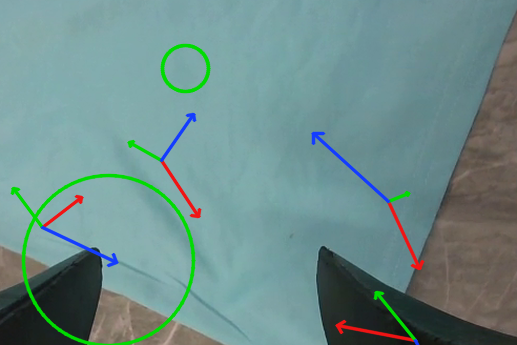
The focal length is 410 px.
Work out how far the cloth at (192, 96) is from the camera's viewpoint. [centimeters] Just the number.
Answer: 23.4
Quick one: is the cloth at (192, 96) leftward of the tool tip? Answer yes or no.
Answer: Yes
